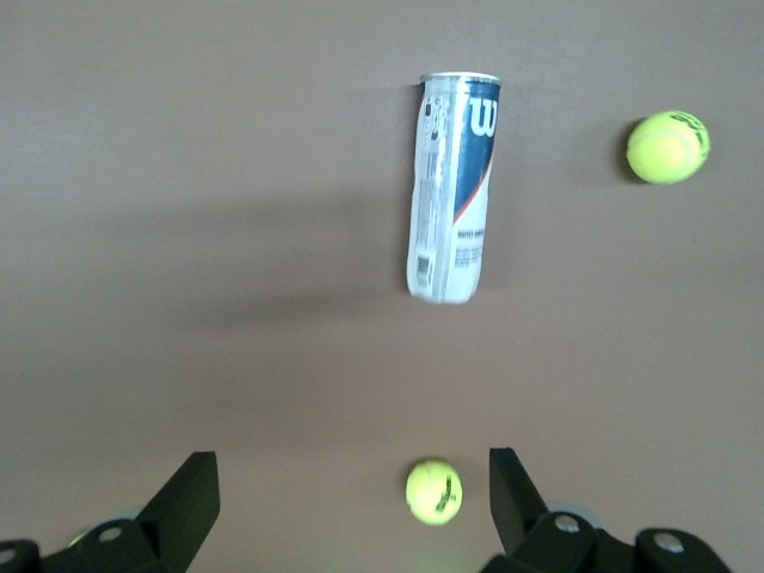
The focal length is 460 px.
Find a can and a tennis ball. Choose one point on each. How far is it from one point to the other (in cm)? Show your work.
Can: pixel (460, 100), depth ≈ 39.2 cm
Tennis ball: pixel (670, 146), depth ≈ 41.5 cm
Difference in the image plane ≈ 19.7 cm
Depth difference = 41.5 - 39.2 = 2.3 cm
Straight-line distance = sqrt(difference in the image plane^2 + depth difference^2) = sqrt(19.7^2 + 2.3^2) = 19.8 cm
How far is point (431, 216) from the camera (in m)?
0.430
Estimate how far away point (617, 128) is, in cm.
46.3
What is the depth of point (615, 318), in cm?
52.3
